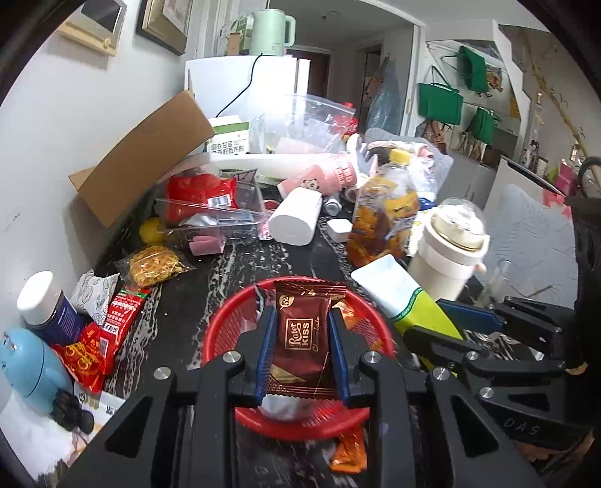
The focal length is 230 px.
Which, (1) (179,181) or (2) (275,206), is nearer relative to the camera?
(1) (179,181)

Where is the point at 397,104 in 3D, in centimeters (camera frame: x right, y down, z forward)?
(86.8, -132.7, 159.4)

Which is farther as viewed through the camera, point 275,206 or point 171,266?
point 275,206

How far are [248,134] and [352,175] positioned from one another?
1.032ft

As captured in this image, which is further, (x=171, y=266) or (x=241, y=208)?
(x=241, y=208)

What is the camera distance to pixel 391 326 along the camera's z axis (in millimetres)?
287

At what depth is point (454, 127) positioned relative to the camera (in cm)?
161.9

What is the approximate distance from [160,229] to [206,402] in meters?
0.375

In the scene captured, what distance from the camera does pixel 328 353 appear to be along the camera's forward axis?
104 millimetres

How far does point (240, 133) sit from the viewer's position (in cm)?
55.5

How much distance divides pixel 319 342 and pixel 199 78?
0.981m

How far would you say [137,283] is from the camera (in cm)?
28.2

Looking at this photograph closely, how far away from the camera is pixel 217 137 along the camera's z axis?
52.0 centimetres

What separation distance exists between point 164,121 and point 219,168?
26.4cm

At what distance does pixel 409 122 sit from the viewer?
5.028 feet

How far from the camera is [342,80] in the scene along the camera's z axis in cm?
262.0

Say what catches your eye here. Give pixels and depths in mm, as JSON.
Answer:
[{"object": "chocolate packet", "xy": [301, 338], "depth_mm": 110}, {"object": "white cup", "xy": [447, 255], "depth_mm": 235}, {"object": "red basket", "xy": [225, 330], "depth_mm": 213}]

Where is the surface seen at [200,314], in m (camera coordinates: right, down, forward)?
(-0.130, 0.079, 0.279)
